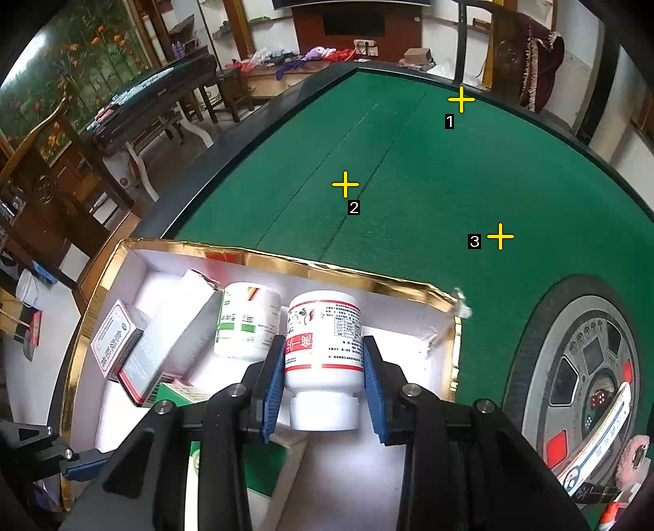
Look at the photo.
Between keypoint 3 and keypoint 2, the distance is 13.0cm.
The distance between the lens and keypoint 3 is 15.6cm.
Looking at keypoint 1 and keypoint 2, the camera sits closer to keypoint 2.
